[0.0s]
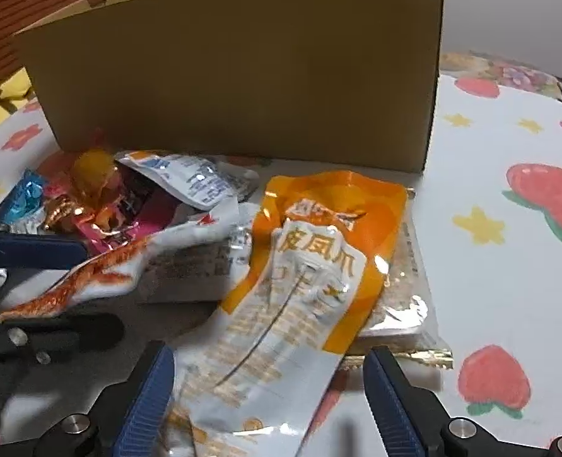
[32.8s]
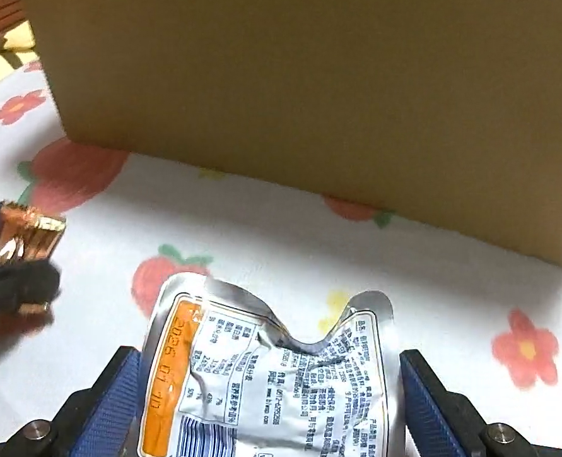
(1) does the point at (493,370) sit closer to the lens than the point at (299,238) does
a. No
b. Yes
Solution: b
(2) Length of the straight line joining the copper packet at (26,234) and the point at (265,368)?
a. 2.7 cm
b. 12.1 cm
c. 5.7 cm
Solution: b
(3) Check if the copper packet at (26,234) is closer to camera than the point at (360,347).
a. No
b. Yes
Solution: a
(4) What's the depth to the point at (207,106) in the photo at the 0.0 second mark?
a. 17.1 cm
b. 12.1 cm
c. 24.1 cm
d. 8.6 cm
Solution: c
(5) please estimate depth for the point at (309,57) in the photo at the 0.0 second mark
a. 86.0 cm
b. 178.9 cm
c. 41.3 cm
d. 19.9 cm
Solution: d
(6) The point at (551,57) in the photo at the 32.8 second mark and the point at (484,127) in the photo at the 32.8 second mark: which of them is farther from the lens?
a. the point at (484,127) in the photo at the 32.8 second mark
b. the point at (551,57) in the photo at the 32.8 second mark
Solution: a
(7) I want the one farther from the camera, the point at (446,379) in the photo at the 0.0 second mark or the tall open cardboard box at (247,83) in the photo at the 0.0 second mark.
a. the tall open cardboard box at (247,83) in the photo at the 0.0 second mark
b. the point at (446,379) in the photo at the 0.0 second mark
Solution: a
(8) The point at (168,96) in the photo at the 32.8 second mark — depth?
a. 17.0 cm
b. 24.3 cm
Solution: a
